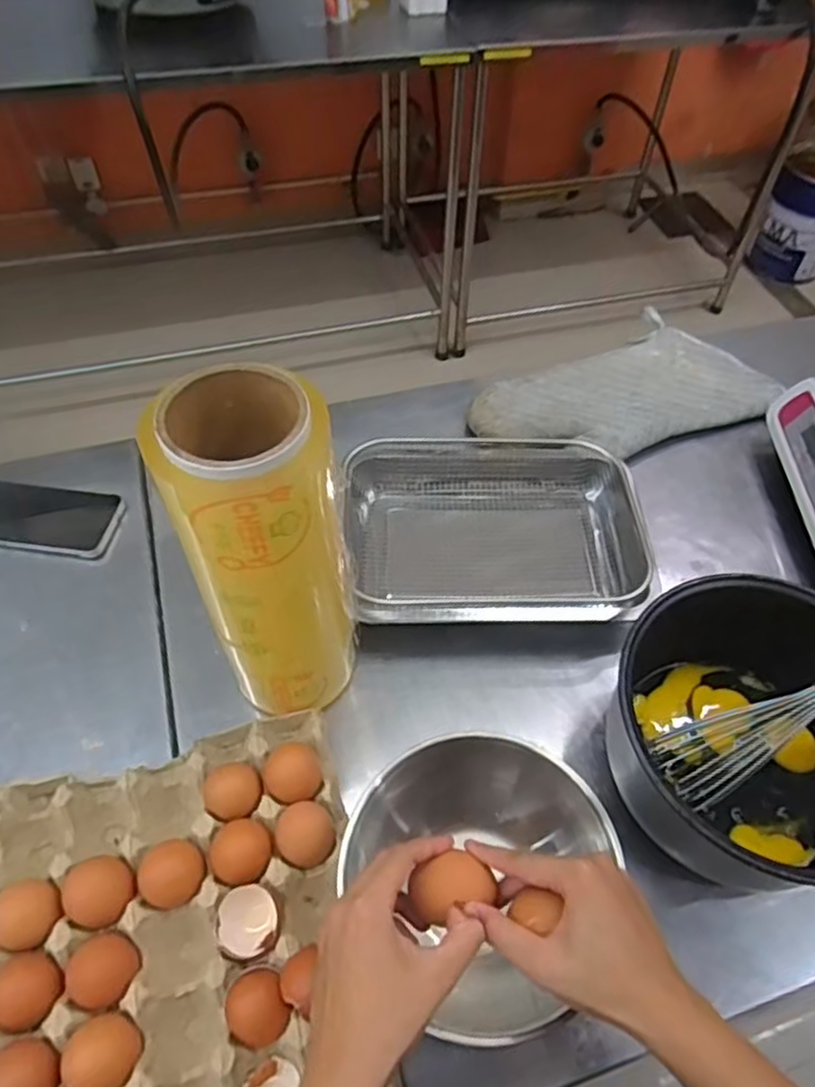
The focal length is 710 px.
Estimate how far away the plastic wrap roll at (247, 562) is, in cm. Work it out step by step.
Edge pixels: (213, 369), (325, 708)
Real size ~ 26.1 cm
Size in the image = sqrt((325 - 213)**2 + (708 - 369)**2) = 357 px
Distance from the camera = focal length * real size / size in the image = 710 * 26.1 / 357 = 51.9 cm
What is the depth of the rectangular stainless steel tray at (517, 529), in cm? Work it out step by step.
Edge pixels: (345, 533), (647, 529)
Real size ~ 31.2 cm
Size in the image = sqrt((647 - 345)**2 + (533 - 529)**2) = 302 px
Distance from the camera = focal length * real size / size in the image = 710 * 31.2 / 302 = 73.4 cm
